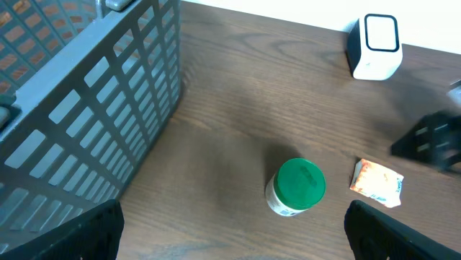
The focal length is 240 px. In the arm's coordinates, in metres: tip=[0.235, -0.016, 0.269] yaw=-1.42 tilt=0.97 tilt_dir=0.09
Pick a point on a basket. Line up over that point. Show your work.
Basket: at (96, 101)
Where the gripper would land: (213, 247)
Offset right in the picture: about -0.107 m
Offset up in the picture: about 0.098 m
Picture right, in the arm's axes = (cos(yaw), sin(yaw)) = (cos(-1.42), sin(-1.42)) = (0.150, -0.989)
Picture up, in the arm's axes = (-sin(yaw), cos(yaw)) = (0.989, 0.150)
Move = offset right * picture right + offset up * picture up = -0.107 * (0.150, -0.989) + 0.098 * (0.989, 0.150) = (0.081, 0.121) m
Goal = tip + move = (0.235, -0.016) + (0.081, 0.121) = (0.316, 0.105) m
Length of the move = sqrt(0.081^2 + 0.121^2) = 0.146 m
Already lined up (within 0.02 m)? 0.146 >= 0.02, so no
